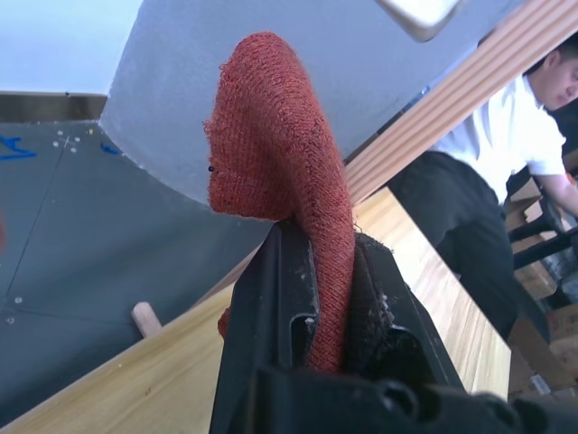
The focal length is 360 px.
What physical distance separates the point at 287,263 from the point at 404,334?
0.077 ft

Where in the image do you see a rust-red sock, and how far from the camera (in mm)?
(279, 172), 82 mm

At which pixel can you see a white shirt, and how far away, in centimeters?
(506, 136), 95.9 centimeters

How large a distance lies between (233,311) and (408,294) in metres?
0.033

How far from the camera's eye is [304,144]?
71mm

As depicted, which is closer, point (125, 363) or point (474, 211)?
point (125, 363)

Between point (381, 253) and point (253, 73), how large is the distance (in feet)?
0.154

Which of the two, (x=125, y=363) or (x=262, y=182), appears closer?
(x=262, y=182)

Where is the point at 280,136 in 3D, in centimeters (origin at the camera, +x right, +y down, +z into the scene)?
(-0.1, -1.7, 7.4)

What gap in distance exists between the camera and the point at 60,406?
0.190 metres

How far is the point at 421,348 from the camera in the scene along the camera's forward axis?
0.194 ft

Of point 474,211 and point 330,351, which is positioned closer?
point 330,351

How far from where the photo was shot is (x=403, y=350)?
61mm

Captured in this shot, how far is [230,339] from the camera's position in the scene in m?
0.063

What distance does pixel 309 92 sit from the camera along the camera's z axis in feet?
0.259

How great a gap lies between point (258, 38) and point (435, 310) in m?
0.397

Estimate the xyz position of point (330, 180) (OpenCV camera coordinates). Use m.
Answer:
(0.009, -0.008, 0.072)

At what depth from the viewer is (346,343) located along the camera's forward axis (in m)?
0.068

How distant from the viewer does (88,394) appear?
19.6 centimetres
